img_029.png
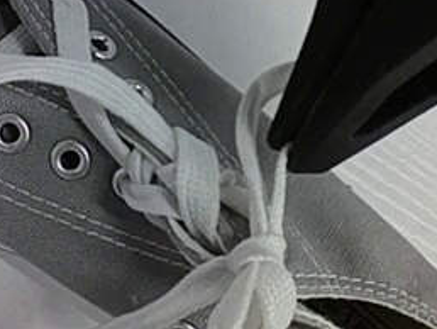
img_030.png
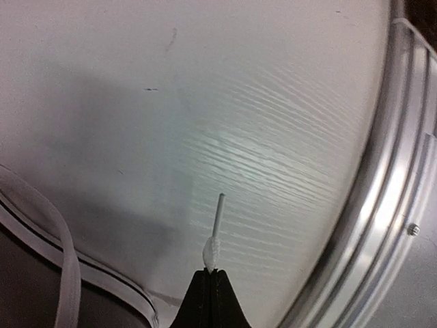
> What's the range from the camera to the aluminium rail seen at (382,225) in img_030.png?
14.1 centimetres
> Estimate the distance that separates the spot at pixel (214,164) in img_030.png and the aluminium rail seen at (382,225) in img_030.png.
13.9 centimetres
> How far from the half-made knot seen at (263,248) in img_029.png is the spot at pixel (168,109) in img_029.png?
4.7 centimetres
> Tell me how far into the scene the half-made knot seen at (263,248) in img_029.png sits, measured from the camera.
11.3 centimetres
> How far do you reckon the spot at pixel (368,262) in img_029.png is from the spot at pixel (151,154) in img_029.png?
6.2 centimetres
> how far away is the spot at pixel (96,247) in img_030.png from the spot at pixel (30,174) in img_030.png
6.0 centimetres
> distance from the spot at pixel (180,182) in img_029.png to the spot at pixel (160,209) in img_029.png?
0.7 centimetres
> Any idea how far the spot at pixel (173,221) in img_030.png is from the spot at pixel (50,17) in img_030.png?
15.0 centimetres
